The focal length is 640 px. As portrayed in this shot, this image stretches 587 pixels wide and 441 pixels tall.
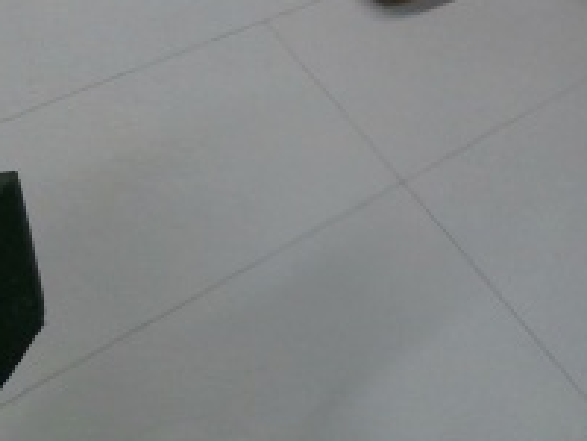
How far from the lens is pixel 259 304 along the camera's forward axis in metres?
0.202

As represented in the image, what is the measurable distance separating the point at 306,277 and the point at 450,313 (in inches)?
1.93

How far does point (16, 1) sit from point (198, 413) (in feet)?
0.589

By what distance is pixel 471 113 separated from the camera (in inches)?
10.03

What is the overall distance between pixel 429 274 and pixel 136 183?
0.343ft

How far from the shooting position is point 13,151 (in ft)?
0.726

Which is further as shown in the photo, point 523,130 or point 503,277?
point 523,130

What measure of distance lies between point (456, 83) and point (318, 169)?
75mm

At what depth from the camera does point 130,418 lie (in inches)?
7.05

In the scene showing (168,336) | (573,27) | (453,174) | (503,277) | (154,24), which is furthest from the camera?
(573,27)

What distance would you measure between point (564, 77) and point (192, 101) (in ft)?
0.516

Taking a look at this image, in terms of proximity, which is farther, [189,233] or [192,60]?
[192,60]

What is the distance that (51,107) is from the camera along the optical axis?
233 millimetres

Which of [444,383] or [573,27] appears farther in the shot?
[573,27]

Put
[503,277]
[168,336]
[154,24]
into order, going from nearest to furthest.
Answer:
1. [168,336]
2. [503,277]
3. [154,24]

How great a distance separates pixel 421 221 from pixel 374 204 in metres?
0.018

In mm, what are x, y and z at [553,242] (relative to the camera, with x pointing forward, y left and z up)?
(227, -94, -8)

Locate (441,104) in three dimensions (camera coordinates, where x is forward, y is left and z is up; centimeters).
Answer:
(25.5, -5.9, 4.6)

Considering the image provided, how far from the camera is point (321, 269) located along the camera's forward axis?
0.211 metres

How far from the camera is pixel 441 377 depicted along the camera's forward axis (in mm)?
196

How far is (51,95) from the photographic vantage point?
235mm

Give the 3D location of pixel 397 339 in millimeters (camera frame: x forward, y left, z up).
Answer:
(201, -33, -38)

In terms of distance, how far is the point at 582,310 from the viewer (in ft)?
0.703
